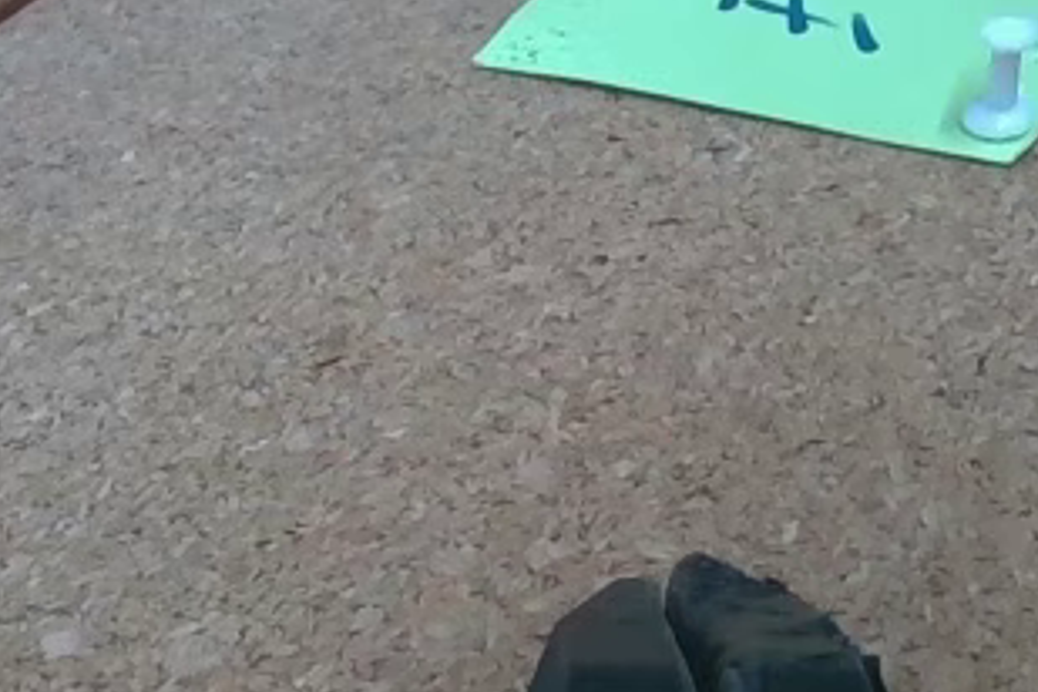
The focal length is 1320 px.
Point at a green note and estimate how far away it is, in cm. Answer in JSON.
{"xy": [838, 28], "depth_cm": 16.9}
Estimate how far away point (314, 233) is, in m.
0.151
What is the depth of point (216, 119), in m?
0.170
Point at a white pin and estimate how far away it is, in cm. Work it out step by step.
Pixel: (1002, 119)
Opposite edges: (996, 140), (1006, 19)
Span in pixels = sqrt((1006 - 996)^2 + (140 - 19)^2) = 121 px
True span ≈ 1.4 cm
Distance from the camera = focal length * true span / span in pixels = 1320 * 1.4 / 121 = 15.3 cm
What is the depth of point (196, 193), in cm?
15.9
